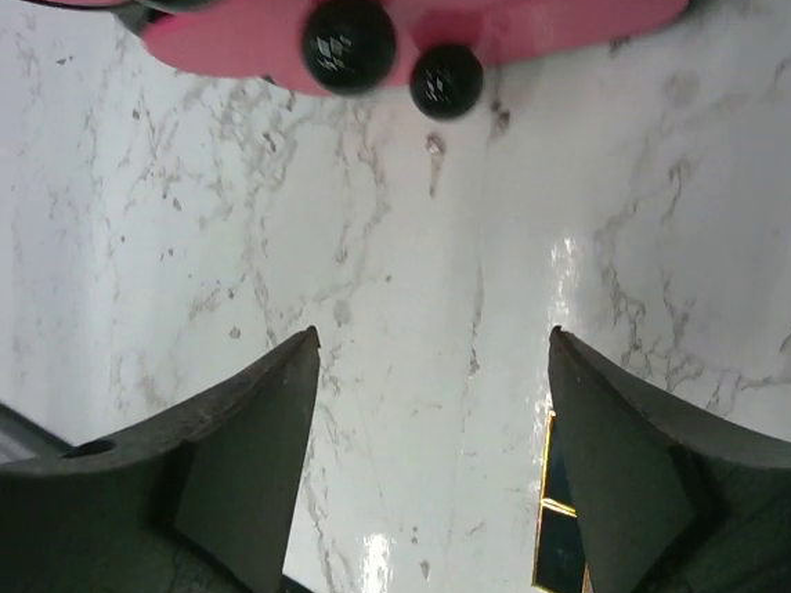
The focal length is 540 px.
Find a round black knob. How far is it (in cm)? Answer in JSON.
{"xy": [349, 38], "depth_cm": 15.5}
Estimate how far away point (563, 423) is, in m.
0.129
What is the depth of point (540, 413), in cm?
23.6
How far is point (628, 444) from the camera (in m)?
0.087
